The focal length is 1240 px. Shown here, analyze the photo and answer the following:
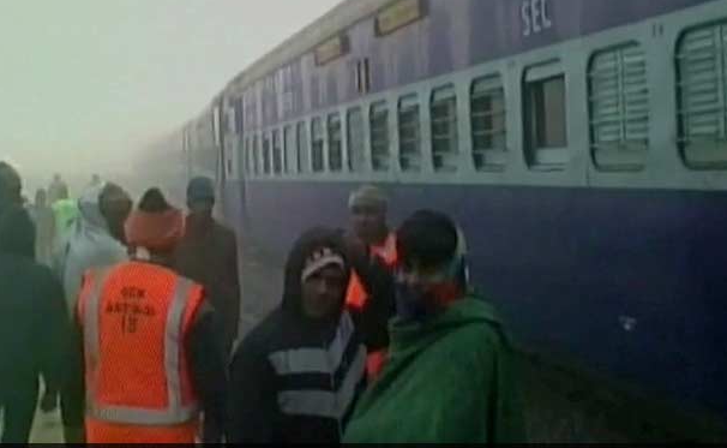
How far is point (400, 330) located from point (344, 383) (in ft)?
2.52

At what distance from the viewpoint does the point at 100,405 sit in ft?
13.1

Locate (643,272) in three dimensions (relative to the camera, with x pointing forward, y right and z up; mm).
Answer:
(6033, 1368, -234)

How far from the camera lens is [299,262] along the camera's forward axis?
11.7 feet

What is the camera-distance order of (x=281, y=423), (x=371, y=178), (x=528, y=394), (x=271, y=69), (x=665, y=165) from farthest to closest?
(x=271, y=69) > (x=371, y=178) > (x=528, y=394) > (x=665, y=165) > (x=281, y=423)

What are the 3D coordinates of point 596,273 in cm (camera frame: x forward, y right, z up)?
(663, 125, -26)

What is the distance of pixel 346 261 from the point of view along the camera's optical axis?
3.62 metres

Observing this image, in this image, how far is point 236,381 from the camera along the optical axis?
11.4 feet

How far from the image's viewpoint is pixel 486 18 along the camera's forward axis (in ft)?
26.7

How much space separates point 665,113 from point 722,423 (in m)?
1.42

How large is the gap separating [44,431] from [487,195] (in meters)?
3.26

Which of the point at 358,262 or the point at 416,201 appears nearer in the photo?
the point at 358,262

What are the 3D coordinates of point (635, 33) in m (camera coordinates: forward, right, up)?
(5.98, 1.31, 0.92)

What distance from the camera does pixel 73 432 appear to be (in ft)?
14.5

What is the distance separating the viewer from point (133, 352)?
3.91 m

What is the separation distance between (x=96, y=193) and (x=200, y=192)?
1.90 ft

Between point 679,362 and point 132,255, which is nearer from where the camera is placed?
point 132,255

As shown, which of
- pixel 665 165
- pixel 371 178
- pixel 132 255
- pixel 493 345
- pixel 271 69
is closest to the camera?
pixel 493 345

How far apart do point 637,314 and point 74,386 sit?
3040 millimetres

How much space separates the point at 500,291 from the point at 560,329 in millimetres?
1065

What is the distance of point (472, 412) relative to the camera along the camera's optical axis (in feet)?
8.58

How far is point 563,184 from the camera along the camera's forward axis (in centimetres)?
697
